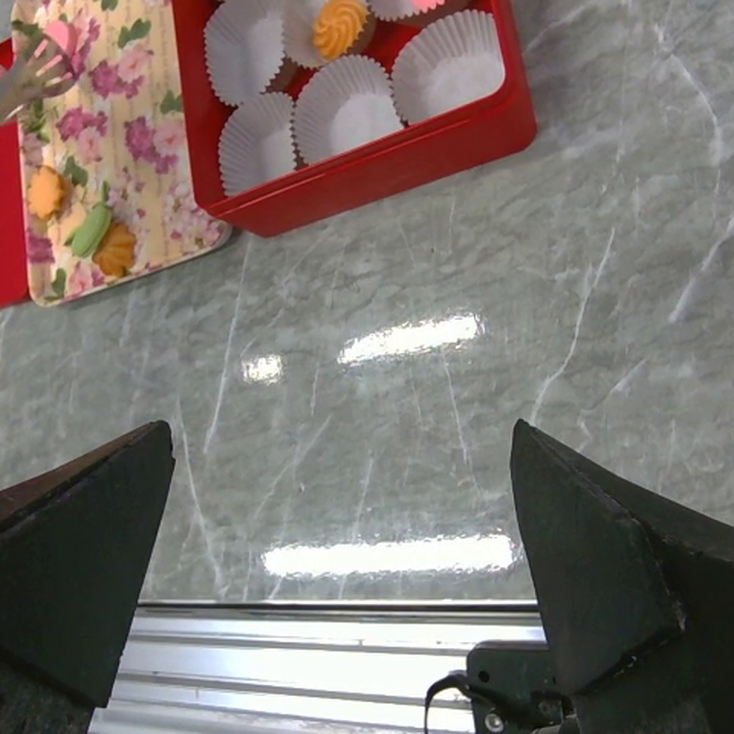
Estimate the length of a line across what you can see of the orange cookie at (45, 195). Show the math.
Actual size ~ 4.2 cm
Edges: (38, 218), (54, 170)
Size in pixels = sqrt((54 - 38)**2 + (218 - 170)**2) = 51 px
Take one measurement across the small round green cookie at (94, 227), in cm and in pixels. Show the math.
Actual size ~ 4.6 cm
Edges: (74, 254), (109, 208)
Size in pixels = sqrt((109 - 74)**2 + (254 - 208)**2) = 58 px
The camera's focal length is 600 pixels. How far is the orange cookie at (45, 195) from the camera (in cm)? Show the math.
Distance from the camera = focal length * actual size / size in pixels = 600 * 4.2 / 51 = 49.4 cm
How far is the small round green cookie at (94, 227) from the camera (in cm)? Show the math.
Distance from the camera = focal length * actual size / size in pixels = 600 * 4.6 / 58 = 47.6 cm
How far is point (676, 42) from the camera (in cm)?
31.2
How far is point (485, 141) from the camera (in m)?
0.33
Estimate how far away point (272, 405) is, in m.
0.41
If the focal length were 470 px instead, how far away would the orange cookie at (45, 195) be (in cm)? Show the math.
Distance from the camera = focal length * actual size / size in pixels = 470 * 4.2 / 51 = 38.7 cm
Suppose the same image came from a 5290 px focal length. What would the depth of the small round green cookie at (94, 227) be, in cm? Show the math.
Distance from the camera = focal length * actual size / size in pixels = 5290 * 4.6 / 58 = 419.6 cm
